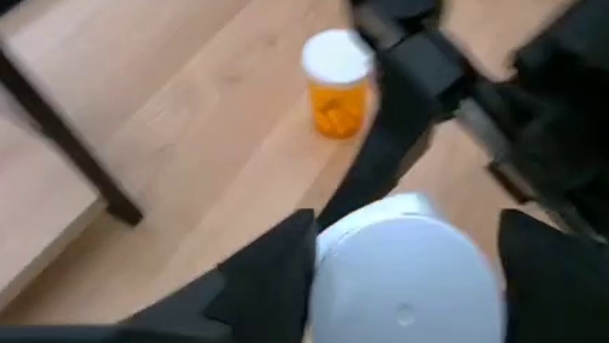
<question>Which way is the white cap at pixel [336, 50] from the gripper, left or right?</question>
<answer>left</answer>
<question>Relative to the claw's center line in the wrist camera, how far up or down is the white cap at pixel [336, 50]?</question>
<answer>18 mm up</answer>
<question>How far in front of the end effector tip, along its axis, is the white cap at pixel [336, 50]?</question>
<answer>194 mm</answer>
